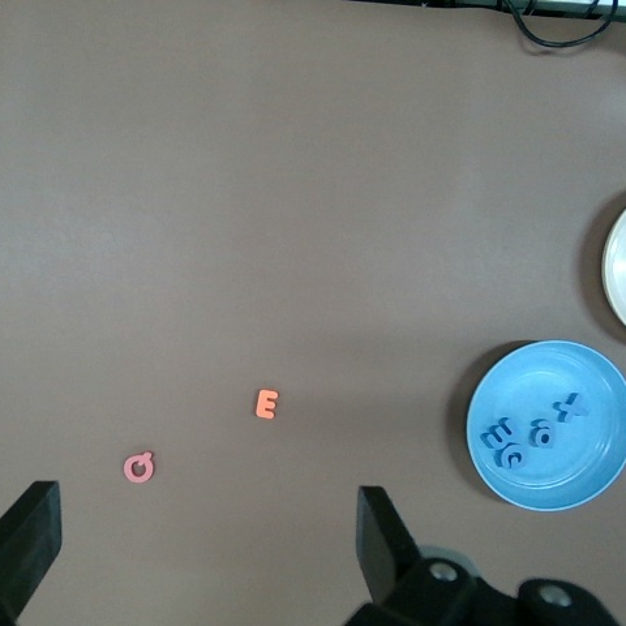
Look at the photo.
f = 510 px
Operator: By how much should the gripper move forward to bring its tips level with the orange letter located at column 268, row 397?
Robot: Around 407mm to go.
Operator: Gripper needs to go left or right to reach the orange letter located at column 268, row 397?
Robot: Right, I think.
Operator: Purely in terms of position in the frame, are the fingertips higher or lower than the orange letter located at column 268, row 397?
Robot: In the frame, the fingertips appear lower than the orange letter located at column 268, row 397.
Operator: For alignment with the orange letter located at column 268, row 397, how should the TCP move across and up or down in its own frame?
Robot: Go 40mm right and 63mm down.
